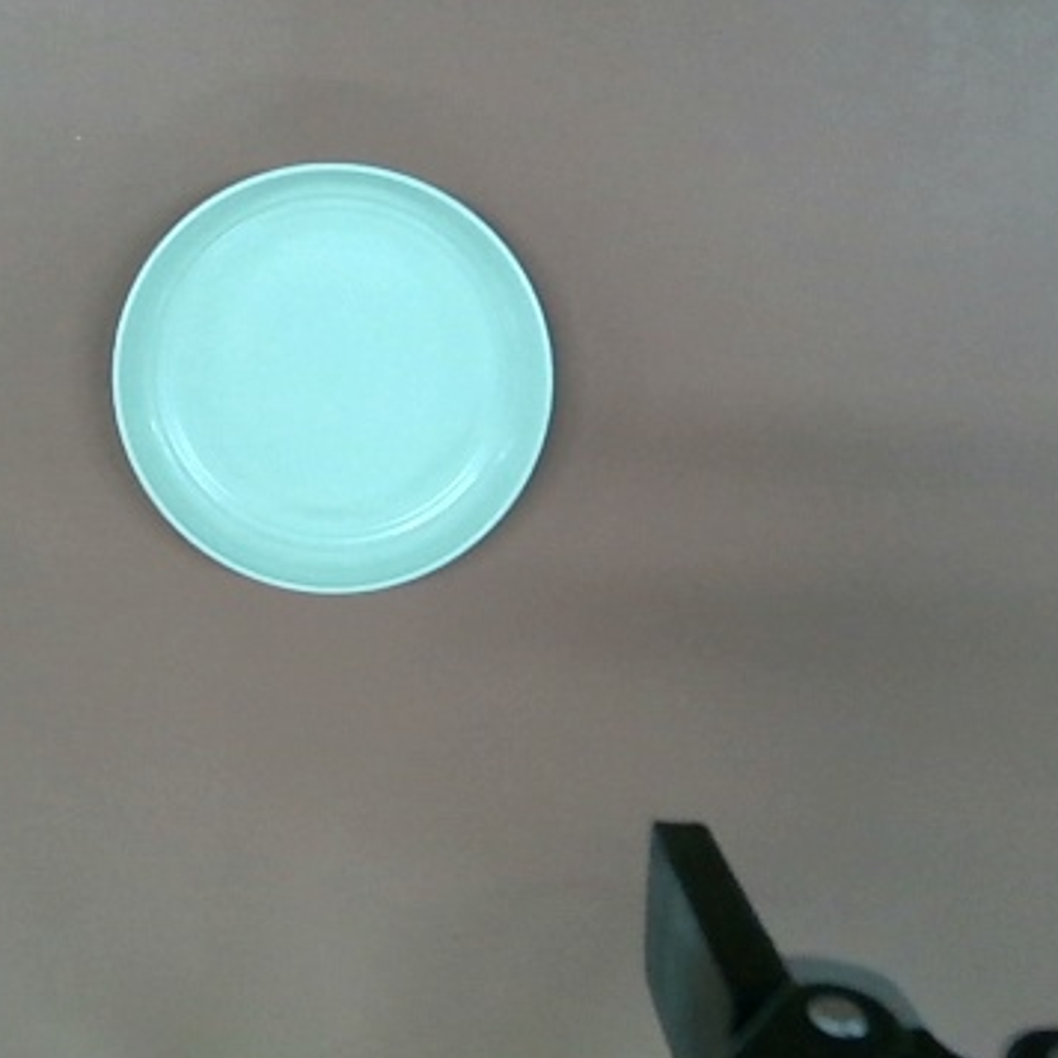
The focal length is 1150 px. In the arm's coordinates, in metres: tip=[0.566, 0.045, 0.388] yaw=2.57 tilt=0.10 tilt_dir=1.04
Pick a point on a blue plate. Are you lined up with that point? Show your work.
Blue plate: at (334, 364)
Where the gripper would land: (361, 383)
Offset right in the image ~ -0.013 m
Offset up in the image ~ 0.009 m
Image right, in the arm's axes = (cos(yaw), sin(yaw)) = (cos(2.57), sin(2.57)) = (-0.841, 0.541)
Image up, in the arm's axes = (-sin(yaw), cos(yaw)) = (-0.541, -0.841)
Move = offset right * image right + offset up * image up = -0.013 * (-0.841, 0.541) + 0.009 * (-0.541, -0.841) = (0.006, -0.015) m
Target = tip + move = (0.566, 0.045) + (0.006, -0.015) = (0.572, 0.030) m
Distance to move = sqrt(0.006**2 + (-0.015)**2) = 0.016 m
Lined up (within 0.02 m)? 0.016 < 0.02, so yes
